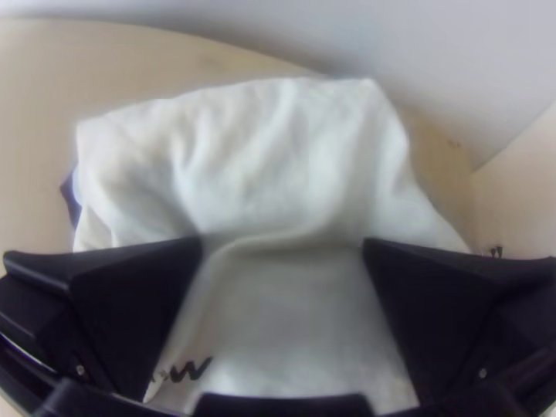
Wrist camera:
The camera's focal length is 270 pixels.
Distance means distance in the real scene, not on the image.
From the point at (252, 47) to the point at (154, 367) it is 0.489 metres.
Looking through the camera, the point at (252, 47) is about 0.417 metres away.
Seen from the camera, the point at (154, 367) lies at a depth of 0.072 metres.
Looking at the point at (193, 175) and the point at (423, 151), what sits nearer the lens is the point at (193, 175).
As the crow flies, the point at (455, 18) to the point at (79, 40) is 0.528 metres.
